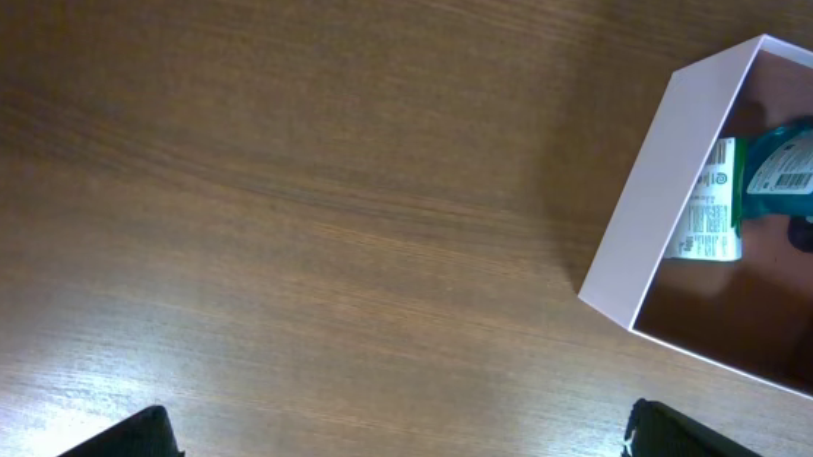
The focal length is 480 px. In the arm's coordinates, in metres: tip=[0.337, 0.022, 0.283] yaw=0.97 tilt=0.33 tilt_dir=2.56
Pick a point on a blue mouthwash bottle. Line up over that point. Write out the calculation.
Blue mouthwash bottle: pixel (810, 164)
Where the gripper would land: (411, 257)
Offset right in the image: about 0.251 m
Offset up in the image: about 0.072 m
Image right, in the arm's axes = (cos(yaw), sin(yaw)) = (cos(0.97), sin(0.97)) = (0.565, 0.825)
Image up, in the arm's axes = (-sin(yaw), cos(yaw)) = (-0.825, 0.565)
Move = offset right * image right + offset up * image up = 0.251 * (0.565, 0.825) + 0.072 * (-0.825, 0.565) = (0.082, 0.248) m
Target = tip + move = (0.337, 0.022) + (0.082, 0.248) = (0.419, 0.270) m
Length of the move = sqrt(0.082^2 + 0.248^2) = 0.261 m
Lined up to begin with (within 0.02 m)? 0.261 >= 0.02, so no
